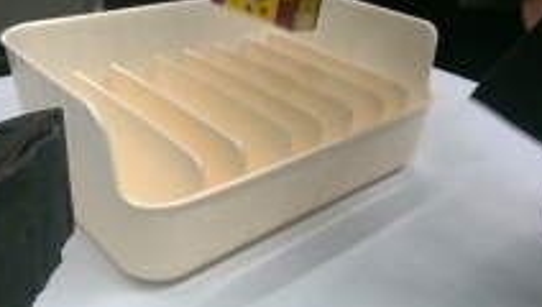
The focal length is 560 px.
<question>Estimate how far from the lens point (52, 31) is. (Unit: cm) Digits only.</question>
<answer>30.1</answer>
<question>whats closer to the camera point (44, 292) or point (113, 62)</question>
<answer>point (44, 292)</answer>
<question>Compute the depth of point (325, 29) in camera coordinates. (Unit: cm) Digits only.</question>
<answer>41.3</answer>
